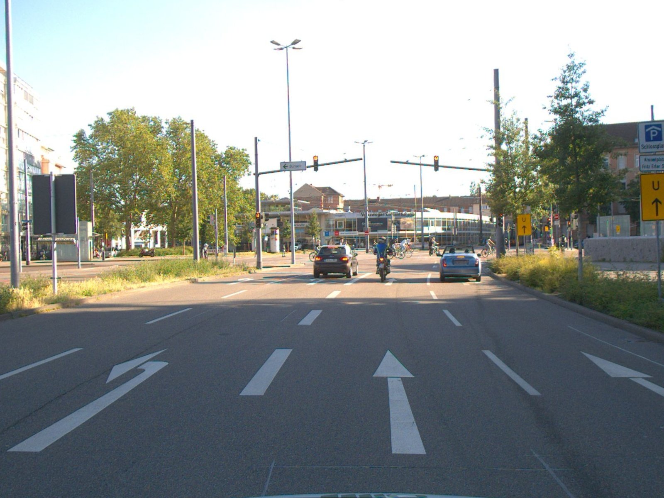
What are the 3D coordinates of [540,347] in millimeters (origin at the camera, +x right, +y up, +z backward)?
(3145, -1421, -10095)

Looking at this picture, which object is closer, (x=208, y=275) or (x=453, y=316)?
(x=453, y=316)

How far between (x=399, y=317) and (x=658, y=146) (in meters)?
6.08

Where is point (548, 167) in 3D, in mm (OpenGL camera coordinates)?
(6203, 2223, -19128)

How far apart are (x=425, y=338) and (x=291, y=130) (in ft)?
119

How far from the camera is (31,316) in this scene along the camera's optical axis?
14.4 meters

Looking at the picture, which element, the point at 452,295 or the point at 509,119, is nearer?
the point at 452,295

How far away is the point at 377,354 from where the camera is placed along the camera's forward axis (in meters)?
9.48

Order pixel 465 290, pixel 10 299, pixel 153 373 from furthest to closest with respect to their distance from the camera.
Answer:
pixel 465 290, pixel 10 299, pixel 153 373

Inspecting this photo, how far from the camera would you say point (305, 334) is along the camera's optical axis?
11.7 metres

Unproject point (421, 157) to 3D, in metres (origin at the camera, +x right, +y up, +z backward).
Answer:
(5.16, 5.00, -38.36)

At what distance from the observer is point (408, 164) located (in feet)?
126

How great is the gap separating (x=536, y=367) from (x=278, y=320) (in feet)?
20.9

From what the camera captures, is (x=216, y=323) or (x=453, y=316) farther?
(x=453, y=316)

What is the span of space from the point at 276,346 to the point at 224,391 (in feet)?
10.3

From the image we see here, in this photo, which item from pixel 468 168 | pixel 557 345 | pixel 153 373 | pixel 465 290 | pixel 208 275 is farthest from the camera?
pixel 468 168

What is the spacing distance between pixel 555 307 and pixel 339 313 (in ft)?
17.3

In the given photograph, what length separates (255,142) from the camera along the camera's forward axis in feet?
127

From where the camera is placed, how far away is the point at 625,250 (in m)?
38.7

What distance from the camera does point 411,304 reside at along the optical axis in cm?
1722

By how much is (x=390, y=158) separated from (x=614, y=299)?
93.3ft

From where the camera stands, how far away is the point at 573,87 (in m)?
18.6

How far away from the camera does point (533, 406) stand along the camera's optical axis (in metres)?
6.55
